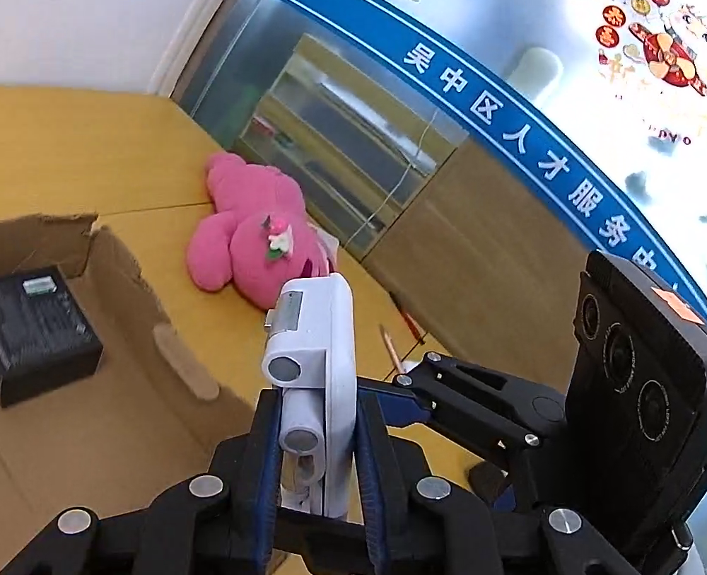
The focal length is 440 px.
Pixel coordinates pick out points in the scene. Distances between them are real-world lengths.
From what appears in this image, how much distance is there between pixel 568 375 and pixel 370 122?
24.92 inches

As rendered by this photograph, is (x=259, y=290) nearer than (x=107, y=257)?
No

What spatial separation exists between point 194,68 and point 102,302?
743 millimetres

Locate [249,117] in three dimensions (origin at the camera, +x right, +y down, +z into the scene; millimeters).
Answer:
(-237, -398, 934)

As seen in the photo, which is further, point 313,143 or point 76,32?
point 313,143

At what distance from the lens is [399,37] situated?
2.442ft

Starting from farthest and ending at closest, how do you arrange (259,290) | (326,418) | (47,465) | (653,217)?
(653,217) > (259,290) > (47,465) > (326,418)

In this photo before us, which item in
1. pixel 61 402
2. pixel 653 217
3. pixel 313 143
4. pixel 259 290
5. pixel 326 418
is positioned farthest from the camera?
pixel 313 143

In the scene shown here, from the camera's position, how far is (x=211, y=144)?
0.855m

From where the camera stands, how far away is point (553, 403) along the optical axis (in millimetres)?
183

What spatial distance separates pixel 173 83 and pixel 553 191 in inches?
34.14

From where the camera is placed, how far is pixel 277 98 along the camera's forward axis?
0.894 meters

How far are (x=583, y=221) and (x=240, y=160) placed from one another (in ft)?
2.009

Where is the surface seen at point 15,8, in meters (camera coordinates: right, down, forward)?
(-0.551, -0.474, 0.442)

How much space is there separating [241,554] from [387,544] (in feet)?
0.087

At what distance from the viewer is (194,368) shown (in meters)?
0.337

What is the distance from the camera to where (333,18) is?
78.7 cm

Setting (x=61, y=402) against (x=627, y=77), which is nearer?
(x=61, y=402)

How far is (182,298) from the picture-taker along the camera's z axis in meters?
0.492

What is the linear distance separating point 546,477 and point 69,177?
0.631m

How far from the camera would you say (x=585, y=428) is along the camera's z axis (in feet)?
0.495

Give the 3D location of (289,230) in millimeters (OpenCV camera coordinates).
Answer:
(-78, -70, 526)

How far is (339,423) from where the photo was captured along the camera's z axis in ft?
0.354
